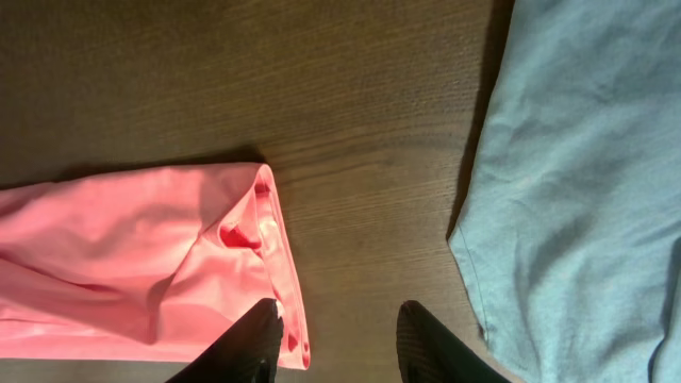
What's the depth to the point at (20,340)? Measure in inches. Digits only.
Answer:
11.7
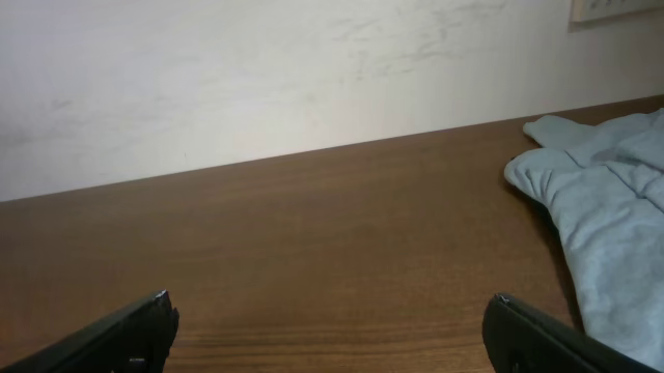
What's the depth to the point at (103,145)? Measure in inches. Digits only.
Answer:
25.5
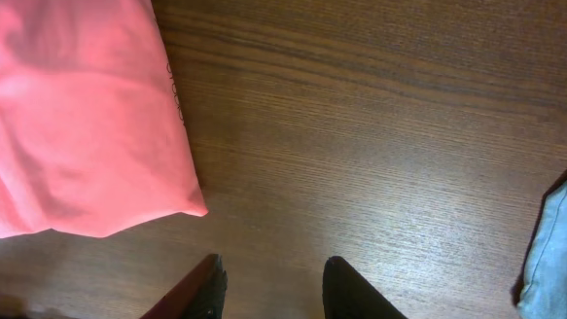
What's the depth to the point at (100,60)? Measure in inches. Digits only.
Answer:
8.4
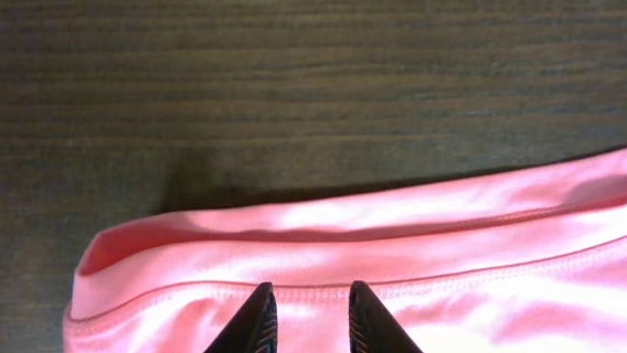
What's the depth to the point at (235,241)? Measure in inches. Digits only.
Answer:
5.1
